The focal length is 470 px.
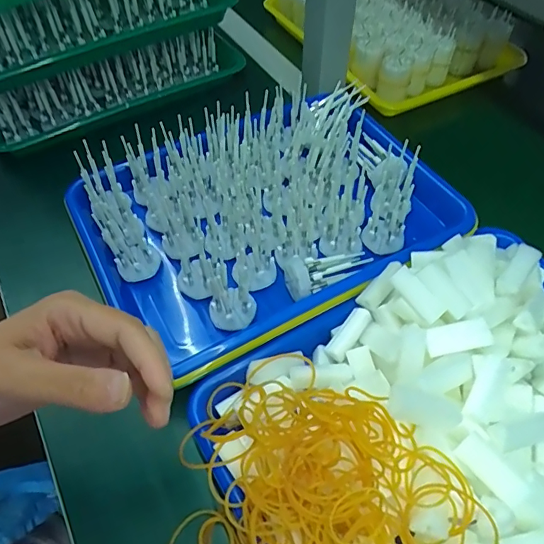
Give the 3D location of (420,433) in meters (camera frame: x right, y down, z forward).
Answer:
(0.097, 0.105, 0.308)

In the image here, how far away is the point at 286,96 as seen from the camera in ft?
1.602

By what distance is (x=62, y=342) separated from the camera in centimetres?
25.1

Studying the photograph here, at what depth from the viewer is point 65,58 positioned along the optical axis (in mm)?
498

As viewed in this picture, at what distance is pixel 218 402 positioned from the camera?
0.361m

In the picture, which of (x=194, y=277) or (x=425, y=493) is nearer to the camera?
(x=425, y=493)

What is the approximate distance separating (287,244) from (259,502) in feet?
0.712

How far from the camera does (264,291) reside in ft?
1.360

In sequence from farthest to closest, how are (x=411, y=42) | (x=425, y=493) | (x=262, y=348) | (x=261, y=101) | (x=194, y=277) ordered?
(x=411, y=42), (x=261, y=101), (x=194, y=277), (x=262, y=348), (x=425, y=493)

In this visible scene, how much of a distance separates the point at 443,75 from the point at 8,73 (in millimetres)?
523

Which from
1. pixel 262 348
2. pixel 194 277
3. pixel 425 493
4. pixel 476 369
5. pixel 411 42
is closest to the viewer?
pixel 425 493

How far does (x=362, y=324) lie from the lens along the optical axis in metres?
0.378

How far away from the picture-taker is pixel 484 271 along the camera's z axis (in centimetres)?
36.3

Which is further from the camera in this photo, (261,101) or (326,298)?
(261,101)

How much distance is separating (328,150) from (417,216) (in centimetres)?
10.7

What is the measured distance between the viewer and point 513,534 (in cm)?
27.8

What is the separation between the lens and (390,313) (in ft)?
1.210

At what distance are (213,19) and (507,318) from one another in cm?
46.3

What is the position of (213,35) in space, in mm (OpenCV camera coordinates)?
(-72, -289, 577)

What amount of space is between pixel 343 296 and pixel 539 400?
0.156 meters

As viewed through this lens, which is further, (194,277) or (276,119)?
(276,119)

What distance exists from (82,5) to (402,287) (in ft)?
1.352

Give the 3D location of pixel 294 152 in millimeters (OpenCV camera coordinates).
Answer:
(23, -123, 482)
